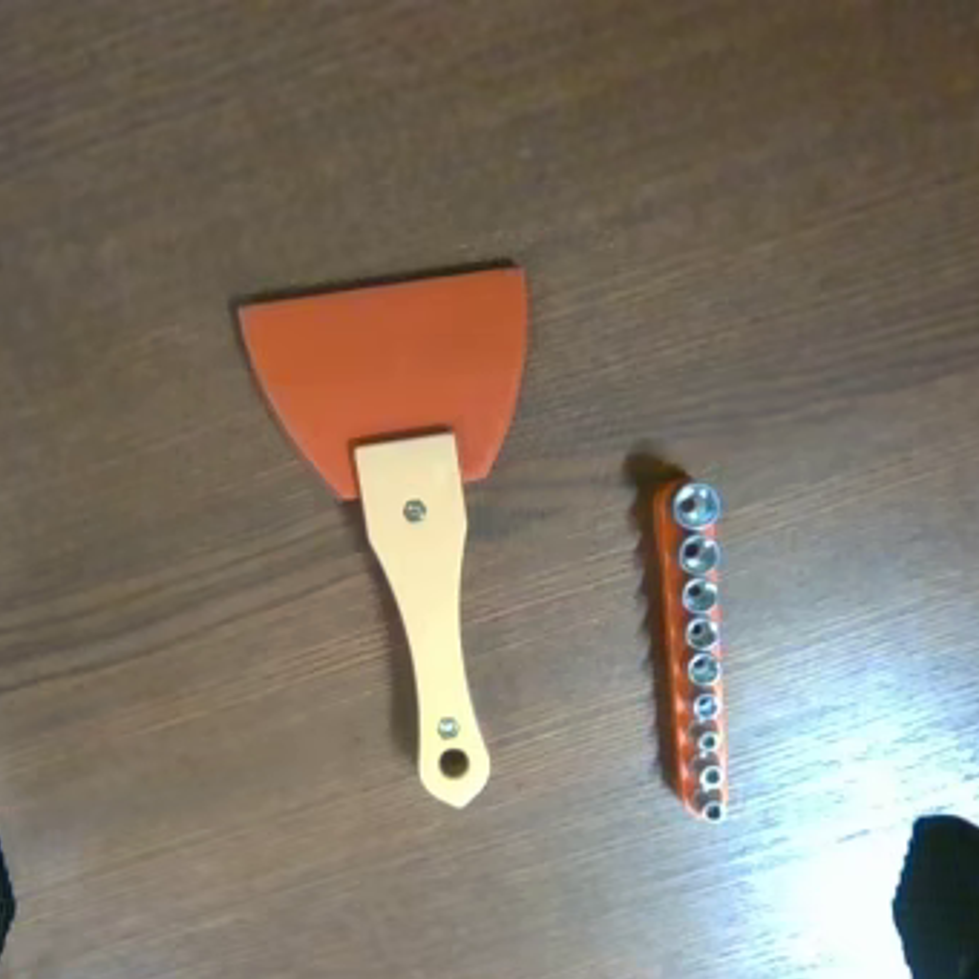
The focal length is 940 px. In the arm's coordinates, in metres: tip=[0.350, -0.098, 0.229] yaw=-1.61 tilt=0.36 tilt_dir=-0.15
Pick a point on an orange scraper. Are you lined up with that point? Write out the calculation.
Orange scraper: at (390, 358)
Where the gripper would land: (420, 572)
Error right in the picture ≈ -0.010 m
Error up in the picture ≈ 0.073 m
Picture right, in the arm's axes = (cos(yaw), sin(yaw)) = (cos(-1.61), sin(-1.61)) = (-0.039, -0.999)
Picture up, in the arm's axes = (-sin(yaw), cos(yaw)) = (0.999, -0.039)
Move = error right × picture right + error up × picture up = -0.010 × (-0.039, -0.999) + 0.073 × (0.999, -0.039) = (0.073, 0.007) m
New position = tip + move = (0.350, -0.098) + (0.073, 0.007) = (0.423, -0.091) m
Length of the move = √(0.073² + 0.007²) = 0.073 m
Lined up (within 0.02 m)? 0.073 ≥ 0.02, so no
